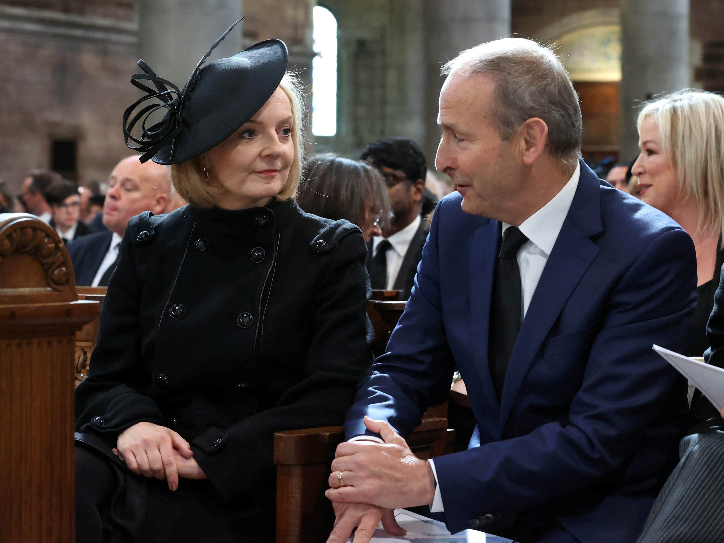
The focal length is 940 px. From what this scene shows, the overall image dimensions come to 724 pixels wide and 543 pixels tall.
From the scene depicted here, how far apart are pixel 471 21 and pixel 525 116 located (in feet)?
29.7

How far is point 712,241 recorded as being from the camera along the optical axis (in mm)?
3587

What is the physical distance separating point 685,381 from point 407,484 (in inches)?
27.9

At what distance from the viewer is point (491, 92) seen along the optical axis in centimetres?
219

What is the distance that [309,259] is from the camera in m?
2.48

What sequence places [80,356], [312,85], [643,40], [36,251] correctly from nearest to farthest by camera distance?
[36,251] < [80,356] < [643,40] < [312,85]

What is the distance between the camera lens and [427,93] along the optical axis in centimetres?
1141

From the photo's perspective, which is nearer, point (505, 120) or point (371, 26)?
point (505, 120)

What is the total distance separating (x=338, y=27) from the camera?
20.2 metres

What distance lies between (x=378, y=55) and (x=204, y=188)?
18015 millimetres

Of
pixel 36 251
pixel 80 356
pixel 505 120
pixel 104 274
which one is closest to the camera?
pixel 36 251

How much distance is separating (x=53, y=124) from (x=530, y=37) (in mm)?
10855

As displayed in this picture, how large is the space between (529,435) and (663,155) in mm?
2012

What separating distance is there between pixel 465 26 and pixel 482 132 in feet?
29.7

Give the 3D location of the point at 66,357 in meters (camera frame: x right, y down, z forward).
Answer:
(-0.60, 0.17, 1.90)

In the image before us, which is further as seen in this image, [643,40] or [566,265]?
[643,40]

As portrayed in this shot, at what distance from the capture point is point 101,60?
48.6 ft

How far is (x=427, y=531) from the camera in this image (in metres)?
2.18

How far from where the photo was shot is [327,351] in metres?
2.41

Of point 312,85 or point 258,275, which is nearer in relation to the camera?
point 258,275

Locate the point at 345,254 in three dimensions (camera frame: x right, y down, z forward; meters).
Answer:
(-0.04, -0.05, 2.50)

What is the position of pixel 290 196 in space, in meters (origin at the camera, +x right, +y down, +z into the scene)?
(-0.20, -0.21, 2.61)

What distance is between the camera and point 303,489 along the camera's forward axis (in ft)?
6.98
